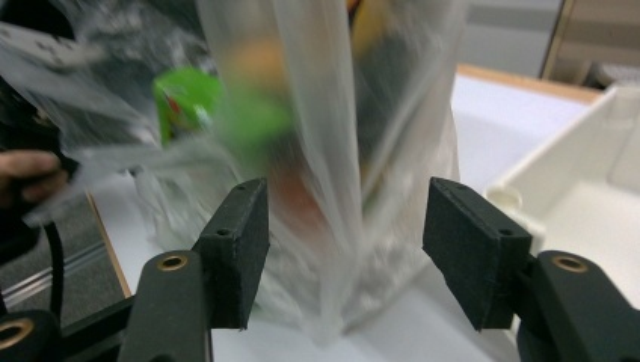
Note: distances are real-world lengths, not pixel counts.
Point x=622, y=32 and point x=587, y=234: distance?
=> 128.4 cm
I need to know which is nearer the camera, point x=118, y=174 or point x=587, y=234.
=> Point x=587, y=234
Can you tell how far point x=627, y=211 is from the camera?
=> 24.9 cm
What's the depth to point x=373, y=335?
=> 19.9 cm
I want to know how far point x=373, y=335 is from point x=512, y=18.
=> 148.0 cm
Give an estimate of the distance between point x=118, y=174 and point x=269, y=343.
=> 28.7 cm
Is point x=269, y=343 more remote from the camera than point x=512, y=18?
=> No
